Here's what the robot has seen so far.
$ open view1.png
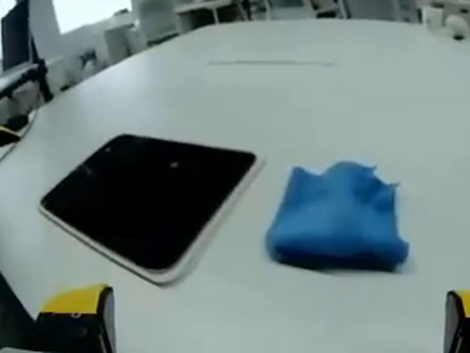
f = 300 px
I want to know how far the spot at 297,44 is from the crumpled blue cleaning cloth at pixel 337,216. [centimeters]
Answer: roughly 61.6 centimeters
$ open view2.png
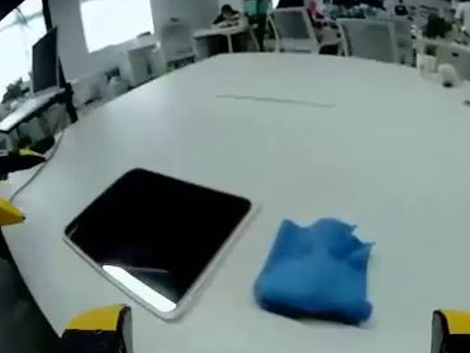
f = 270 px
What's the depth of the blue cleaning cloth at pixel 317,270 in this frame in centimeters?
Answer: roughly 19.3 centimeters
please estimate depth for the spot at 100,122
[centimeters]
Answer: roughly 68.1 centimeters
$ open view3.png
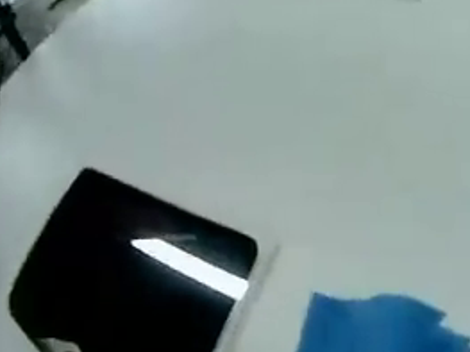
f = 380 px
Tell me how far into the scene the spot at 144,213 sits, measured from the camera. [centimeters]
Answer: roughly 29.0 centimeters
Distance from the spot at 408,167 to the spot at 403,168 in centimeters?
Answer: roughly 0.4 centimeters
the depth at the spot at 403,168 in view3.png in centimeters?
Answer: roughly 23.5 centimeters
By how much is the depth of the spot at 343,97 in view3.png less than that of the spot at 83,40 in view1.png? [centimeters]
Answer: 398.4 centimeters
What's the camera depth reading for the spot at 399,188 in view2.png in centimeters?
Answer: roughly 28.5 centimeters
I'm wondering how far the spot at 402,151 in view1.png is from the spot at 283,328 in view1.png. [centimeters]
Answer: roughly 21.2 centimeters
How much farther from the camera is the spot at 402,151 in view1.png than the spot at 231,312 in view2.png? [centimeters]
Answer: 6.6 centimeters
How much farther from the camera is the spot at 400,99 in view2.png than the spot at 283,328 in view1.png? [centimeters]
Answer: 36.8 centimeters
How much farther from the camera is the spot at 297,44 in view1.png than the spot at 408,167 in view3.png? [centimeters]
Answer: 45.0 centimeters
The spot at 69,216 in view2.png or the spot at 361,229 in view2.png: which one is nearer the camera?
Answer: the spot at 361,229 in view2.png
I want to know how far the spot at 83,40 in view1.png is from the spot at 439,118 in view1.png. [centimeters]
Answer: roughly 539.4 centimeters
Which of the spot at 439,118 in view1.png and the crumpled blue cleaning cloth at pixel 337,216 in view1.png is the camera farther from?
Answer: the spot at 439,118 in view1.png
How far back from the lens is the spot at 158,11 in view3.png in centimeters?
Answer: roughly 54.8 centimeters
